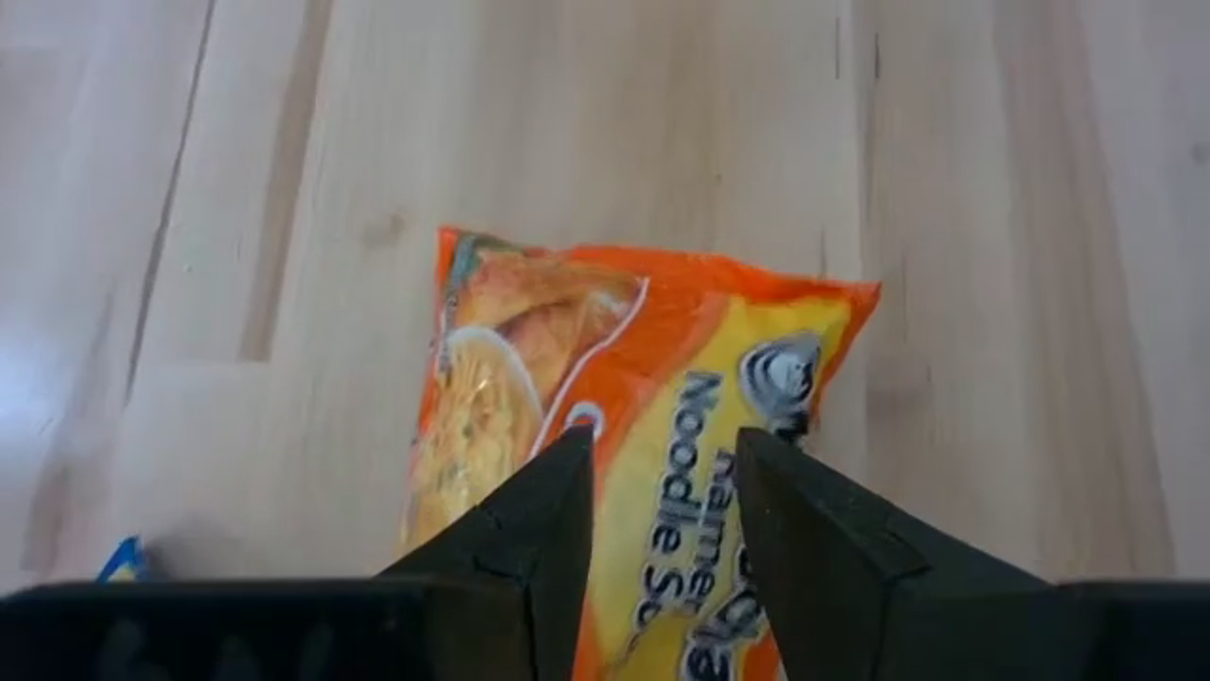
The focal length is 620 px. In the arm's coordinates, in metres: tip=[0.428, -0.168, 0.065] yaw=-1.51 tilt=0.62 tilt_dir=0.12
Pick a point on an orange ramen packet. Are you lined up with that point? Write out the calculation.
Orange ramen packet: at (634, 409)
Where the gripper would land if it went straight down: (662, 463)
Gap right in the image ≈ -0.005 m
Gap up in the image ≈ 0.011 m
Image right, in the arm's axes = (cos(yaw), sin(yaw)) = (cos(-1.51), sin(-1.51)) = (0.061, -0.998)
Image up, in the arm's axes = (-sin(yaw), cos(yaw)) = (0.998, 0.061)
Move = gap right · image right + gap up · image up = -0.005 · (0.061, -0.998) + 0.011 · (0.998, 0.061) = (0.011, 0.006) m
Target = tip + move = (0.428, -0.168) + (0.011, 0.006) = (0.439, -0.162) m
Distance to move = √(0.011² + 0.006²) = 0.013 m
Lined up (within 0.02 m)? 0.013 < 0.02, so yes
